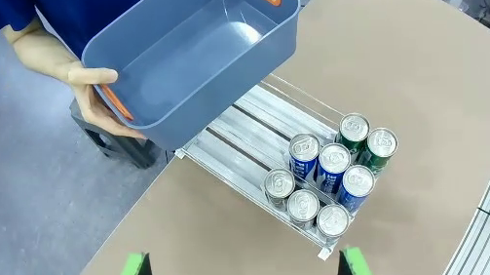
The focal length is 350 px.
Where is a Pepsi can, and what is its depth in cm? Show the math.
Position in the image: (304, 144)
Edges: (290, 156), (318, 156)
Size in the image = 318 - 290 = 28 px
Actual size ≈ 4.4 cm
Depth = focal length * actual size / size in the image = 350 * 4.4 / 28 = 55.0 cm
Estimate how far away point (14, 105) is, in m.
2.03
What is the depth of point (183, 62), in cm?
55.7
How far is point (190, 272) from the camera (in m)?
0.65
